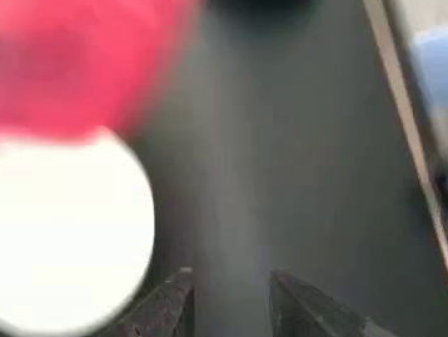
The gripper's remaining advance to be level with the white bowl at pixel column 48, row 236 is 189 mm.
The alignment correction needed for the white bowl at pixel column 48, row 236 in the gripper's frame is 124 mm to the left and 66 mm down.
